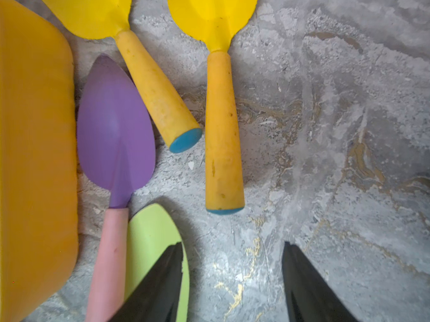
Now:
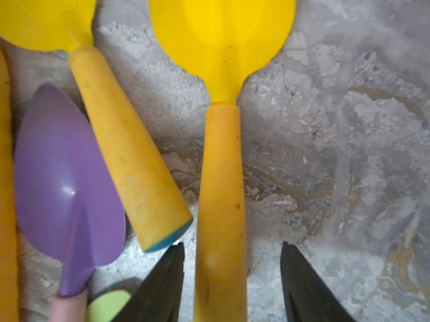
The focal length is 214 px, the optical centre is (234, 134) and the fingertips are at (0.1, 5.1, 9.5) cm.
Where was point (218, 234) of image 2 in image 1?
[218, 131]
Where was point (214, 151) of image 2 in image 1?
[213, 80]
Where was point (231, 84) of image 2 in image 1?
[222, 40]
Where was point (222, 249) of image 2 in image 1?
[221, 139]
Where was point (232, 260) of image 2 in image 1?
[229, 147]
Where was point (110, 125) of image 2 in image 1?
[144, 72]
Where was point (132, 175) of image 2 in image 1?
[160, 98]
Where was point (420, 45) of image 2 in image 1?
out of view
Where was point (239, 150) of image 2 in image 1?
[231, 81]
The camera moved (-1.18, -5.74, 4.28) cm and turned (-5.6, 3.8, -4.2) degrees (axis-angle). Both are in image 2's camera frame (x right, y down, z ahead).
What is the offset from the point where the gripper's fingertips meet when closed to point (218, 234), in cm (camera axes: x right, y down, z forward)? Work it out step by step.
In image 1: (218, 131)
Lens distortion: small
Corrected for the turn = (218, 131) rotated by (5.6, -3.8, 4.2) degrees = (205, 108)
Parallax in y = 108 - 234 = -126 px
Pixels from centre = 108 - 134 = -26 px
Depth = (focal length · move down - pixels from centre · move ahead) / parallax = (214 · (-5.74) - (-26) · 4.28) / (-126) = (-1228.36 - (-111.28)) / (-126) = -1117.08 / (-126) = 8.9 cm
Right of the camera ≈ -0.6 cm
Down from the camera ≈ 3.9 cm
Offset = (right, down, depth) - fingertips = (-0.6, 3.9, 8.9) - (0.1, 5.1, 9.5) = (-0.7, -1.2, -0.6) cm
Between the fingers? maybe
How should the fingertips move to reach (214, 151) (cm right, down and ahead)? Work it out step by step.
In image 1: (213, 80)
Lens distortion: small
Corrected for the turn = (213, 80) rotated by (5.6, -3.8, 4.2) degrees = (203, 55)
Parallax in y = 55 - 151 = -96 px
Pixels from centre = 55 - 134 = -79 px
Depth = (focal length · move down - pixels from centre · move ahead) / parallax = (214 · (-5.74) - (-79) · 4.28) / (-96) = (-1228.36 - (-338.12)) / (-96) = -890.24 / (-96) = 9.3 cm
Right of the camera = (x - centre x) · depth / focal length = (214 - 234) · 9.3 / 214 = -0.9 cm
Down from the camera = (y - centre y) · depth / focal length = (151 - 134) · 9.3 / 214 = 0.7 cm
Offset = (right, down, depth) - fingertips = (-0.9, 0.7, 9.3) - (0.1, 5.1, 9.5) = (-1.0, -4.4, -0.2) cm
Between the fingers? no
